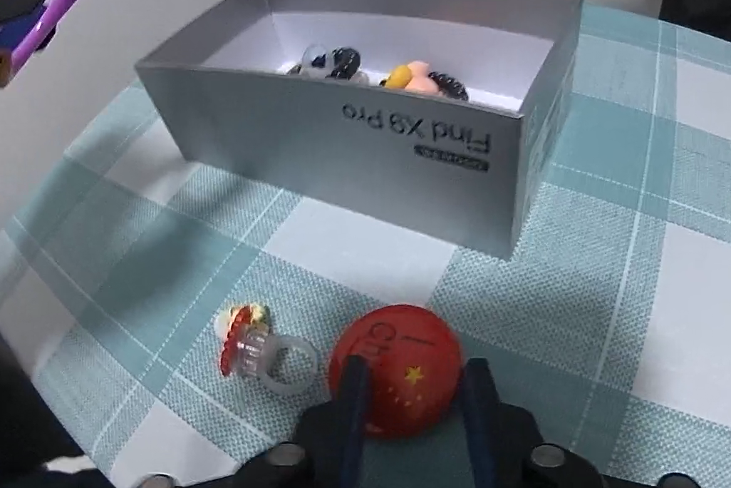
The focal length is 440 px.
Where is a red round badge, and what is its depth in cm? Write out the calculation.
Position in the image: (410, 348)
Opposite edges: (356, 321), (441, 417)
Apparent span = sqrt((441 - 356)**2 + (417 - 321)**2) = 128 px
Physical span ~ 3.6 cm
Depth = focal length * physical span / apparent span = 440 * 3.6 / 128 = 12.4 cm
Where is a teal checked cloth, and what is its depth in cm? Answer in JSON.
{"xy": [647, 313], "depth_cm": 13.5}
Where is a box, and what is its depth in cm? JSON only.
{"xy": [454, 171], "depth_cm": 12.9}
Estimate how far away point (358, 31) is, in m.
0.211
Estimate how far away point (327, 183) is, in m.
0.167
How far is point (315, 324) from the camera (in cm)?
14.7
